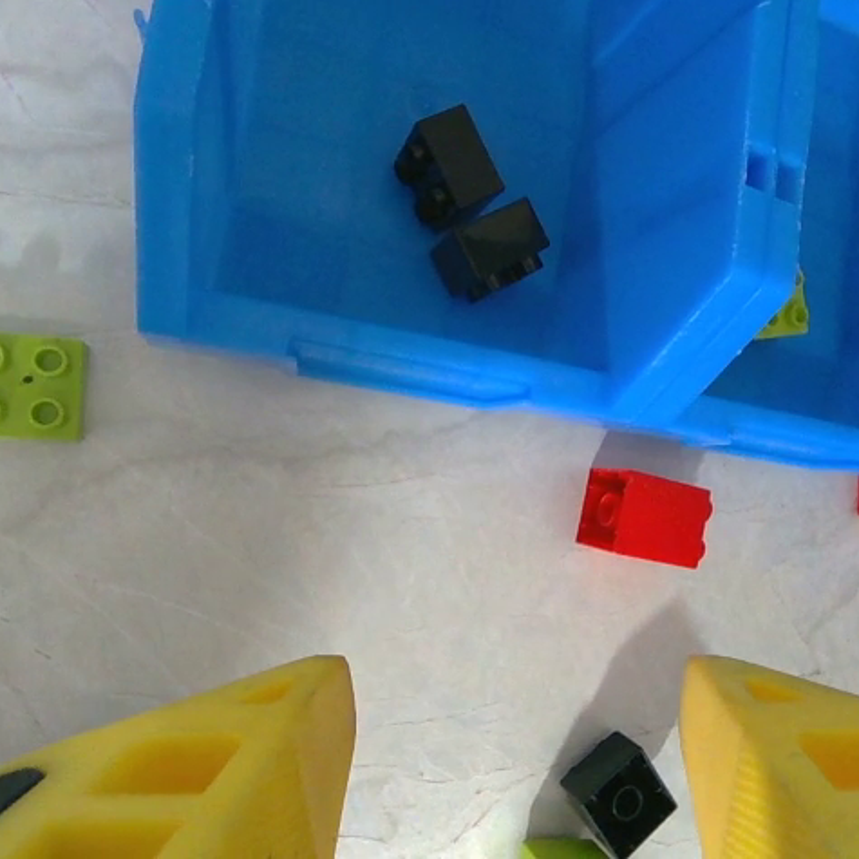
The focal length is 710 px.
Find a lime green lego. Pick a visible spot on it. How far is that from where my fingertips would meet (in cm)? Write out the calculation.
Where the fingertips would meet: pixel (516, 696), depth ≈ 9.3 cm
Lime green lego: pixel (11, 384), depth ≈ 21.1 cm
Forward = object depth − fingertip depth = 21.1 − 9.3 = 11.8 cm
Right of the fingertips ≈ -15.0 cm
Down from the fingertips ≈ -4.8 cm
Straight-line distance = √(forward² + right² + down²) = √(11.8² + (-15.0)² + (-4.8)²) = 19.7 cm
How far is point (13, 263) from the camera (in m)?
0.220
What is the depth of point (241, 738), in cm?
6.9
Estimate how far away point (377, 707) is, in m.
0.258
